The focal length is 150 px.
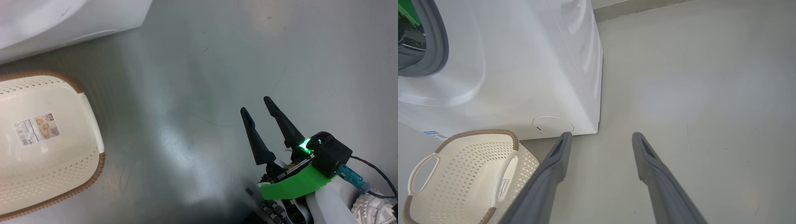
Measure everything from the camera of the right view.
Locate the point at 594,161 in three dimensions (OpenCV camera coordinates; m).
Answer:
(-0.006, 0.133, 0.402)

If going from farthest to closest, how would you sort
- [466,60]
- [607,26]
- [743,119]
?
[607,26], [743,119], [466,60]

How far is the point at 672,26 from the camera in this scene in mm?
652

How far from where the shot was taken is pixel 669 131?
39.4 centimetres

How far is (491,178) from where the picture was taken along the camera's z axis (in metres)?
0.456

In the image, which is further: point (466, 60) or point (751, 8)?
point (751, 8)

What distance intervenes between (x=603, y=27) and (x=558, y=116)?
641 millimetres

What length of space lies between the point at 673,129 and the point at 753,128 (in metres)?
0.177

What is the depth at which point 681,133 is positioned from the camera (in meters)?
0.383

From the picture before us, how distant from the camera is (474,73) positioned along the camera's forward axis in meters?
0.280

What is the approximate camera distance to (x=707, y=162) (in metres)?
0.330

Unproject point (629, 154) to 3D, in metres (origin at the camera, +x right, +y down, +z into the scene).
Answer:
(0.080, 0.111, 0.388)

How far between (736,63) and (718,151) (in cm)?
31.0

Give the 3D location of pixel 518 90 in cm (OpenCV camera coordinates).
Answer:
(-15.3, -3.9, 29.2)

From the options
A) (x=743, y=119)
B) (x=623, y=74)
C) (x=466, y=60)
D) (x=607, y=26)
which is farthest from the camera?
(x=607, y=26)

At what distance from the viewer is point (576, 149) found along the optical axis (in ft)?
1.436

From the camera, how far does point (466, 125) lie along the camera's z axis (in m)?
0.413

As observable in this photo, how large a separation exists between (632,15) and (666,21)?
0.631 feet

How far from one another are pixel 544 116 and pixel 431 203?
0.365 meters

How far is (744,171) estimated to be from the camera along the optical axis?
301 mm

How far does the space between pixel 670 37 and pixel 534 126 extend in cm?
61.6

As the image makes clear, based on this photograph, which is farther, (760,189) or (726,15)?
(726,15)
